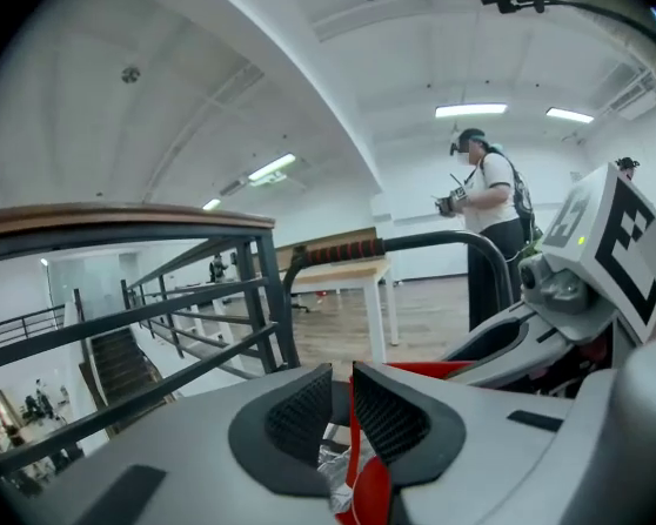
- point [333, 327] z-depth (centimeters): 210
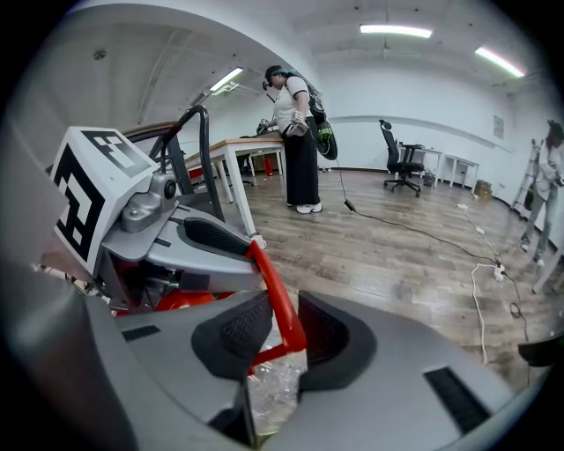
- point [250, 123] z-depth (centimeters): 402
